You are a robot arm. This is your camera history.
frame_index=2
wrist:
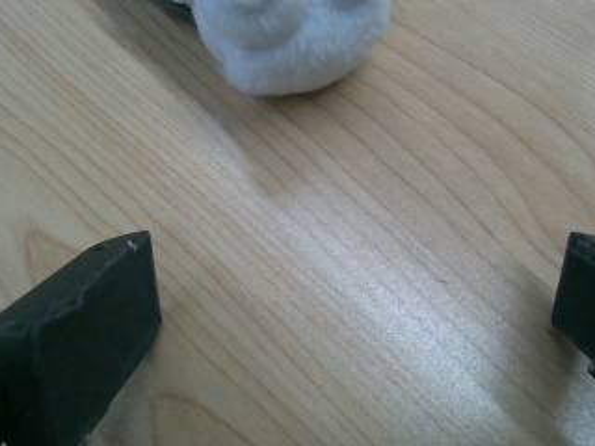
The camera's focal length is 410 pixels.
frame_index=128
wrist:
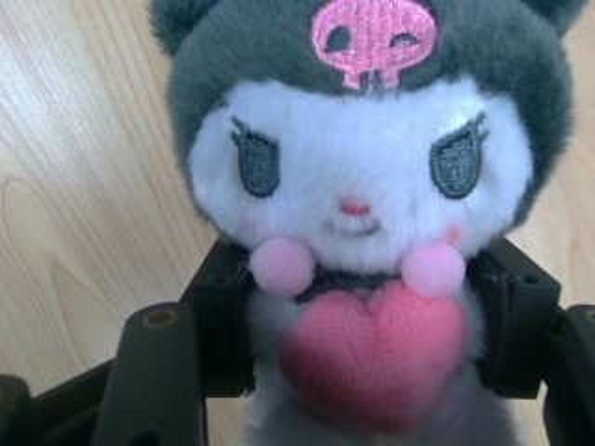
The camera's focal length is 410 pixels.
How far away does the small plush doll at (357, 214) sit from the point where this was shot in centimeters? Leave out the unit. 6.8
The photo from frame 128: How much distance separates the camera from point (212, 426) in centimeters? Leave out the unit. 20.4
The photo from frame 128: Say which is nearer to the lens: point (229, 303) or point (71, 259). point (229, 303)
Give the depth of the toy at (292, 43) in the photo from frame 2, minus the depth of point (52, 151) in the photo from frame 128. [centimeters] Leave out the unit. -8.9
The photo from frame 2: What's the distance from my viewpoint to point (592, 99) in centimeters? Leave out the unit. 12.3
